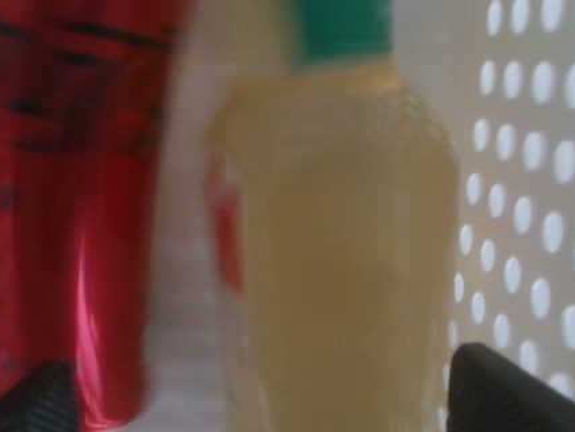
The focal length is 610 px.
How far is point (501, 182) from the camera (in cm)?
19.5
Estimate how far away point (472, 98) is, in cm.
18.8
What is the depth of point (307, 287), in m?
0.21
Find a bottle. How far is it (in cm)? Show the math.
Position in the image: (333, 180)
Opposite edges: (217, 243), (452, 243)
Size in pixels = 452 - 217 = 235 px
True size ≈ 7.7 cm
Depth = focal length × true size / size in pixels = 610 × 7.7 / 235 = 20.0 cm
